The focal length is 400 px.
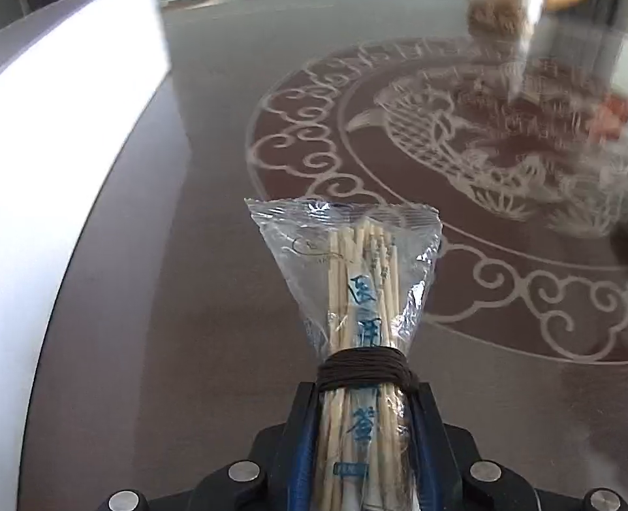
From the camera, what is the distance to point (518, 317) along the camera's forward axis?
15.1 cm

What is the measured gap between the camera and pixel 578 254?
170 millimetres

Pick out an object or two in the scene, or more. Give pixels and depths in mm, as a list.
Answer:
- swab pack [363,461]: 84 mm

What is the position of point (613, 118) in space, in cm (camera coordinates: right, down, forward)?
(24.5, -12.4, 25.8)

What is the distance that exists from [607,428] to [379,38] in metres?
0.368

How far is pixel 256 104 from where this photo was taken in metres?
0.271

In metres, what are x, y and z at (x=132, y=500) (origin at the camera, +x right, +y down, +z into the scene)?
(-0.038, 0.047, 0.063)

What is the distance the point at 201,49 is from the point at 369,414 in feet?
1.277

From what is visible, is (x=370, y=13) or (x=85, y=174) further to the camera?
(x=370, y=13)

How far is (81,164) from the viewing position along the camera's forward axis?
215mm

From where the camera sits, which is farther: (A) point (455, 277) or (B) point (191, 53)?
(B) point (191, 53)

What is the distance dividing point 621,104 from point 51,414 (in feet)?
1.528

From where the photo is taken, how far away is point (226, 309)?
0.523 ft

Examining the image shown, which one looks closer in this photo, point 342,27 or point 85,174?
point 85,174

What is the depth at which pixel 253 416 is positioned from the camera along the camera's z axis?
0.128 metres

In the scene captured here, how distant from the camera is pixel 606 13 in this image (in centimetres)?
182.2

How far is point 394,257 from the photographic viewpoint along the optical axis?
0.127m
